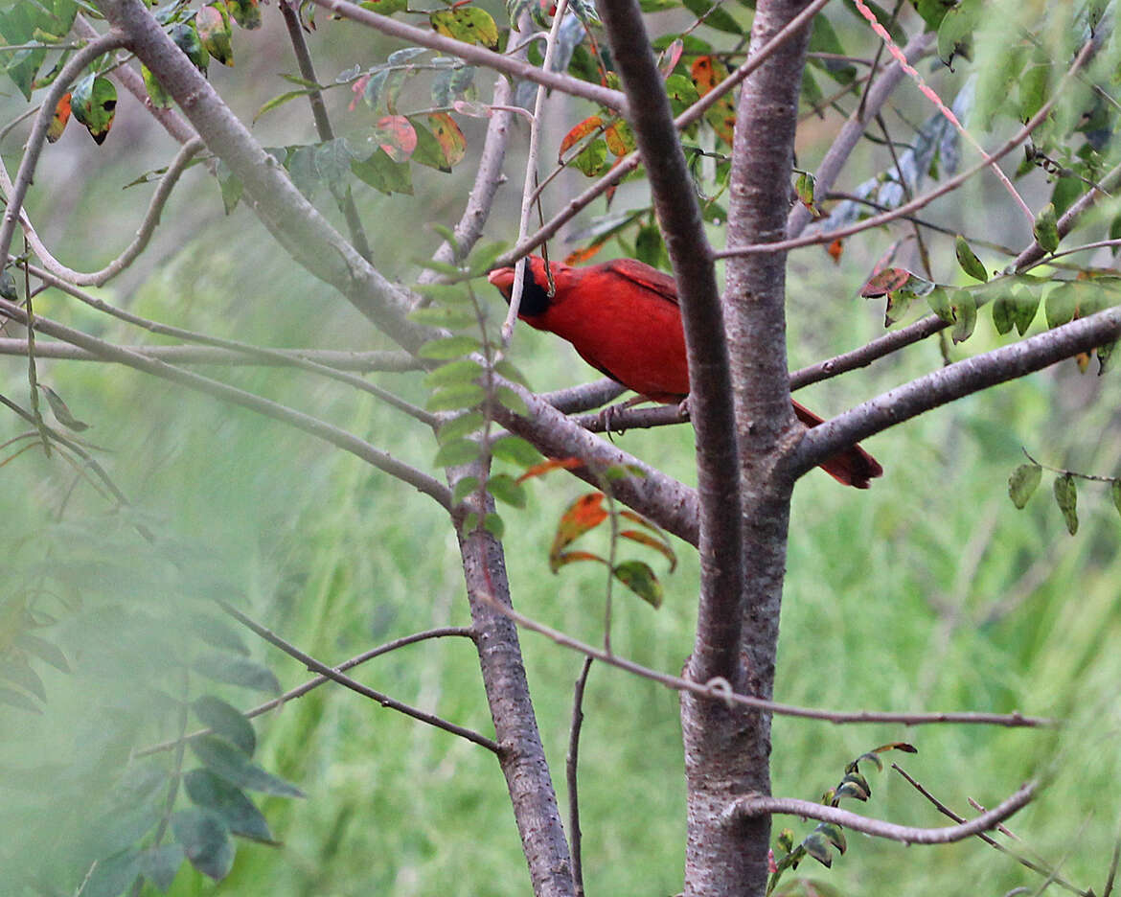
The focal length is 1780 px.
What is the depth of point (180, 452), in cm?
44.5
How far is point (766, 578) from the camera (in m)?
0.899
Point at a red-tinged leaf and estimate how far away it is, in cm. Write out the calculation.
Position in the image: (578, 521)
Opposite edges: (549, 562), (602, 494)
Apparent size = √((602 − 549)² + (562 − 494)²) = 86 px
True size ≈ 3.5 cm
Depth = focal length × true size / apparent size = 1780 × 3.5 / 86 = 72.4 cm
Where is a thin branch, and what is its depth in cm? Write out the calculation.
Position in the image: (778, 709)
Opposite edges: (487, 597), (1052, 726)
Apparent size = √((1052 − 487)² + (726 − 597)²) = 580 px
True size ≈ 21.4 cm
Depth = focal length × true size / apparent size = 1780 × 21.4 / 580 = 65.7 cm
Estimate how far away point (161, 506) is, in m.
0.451
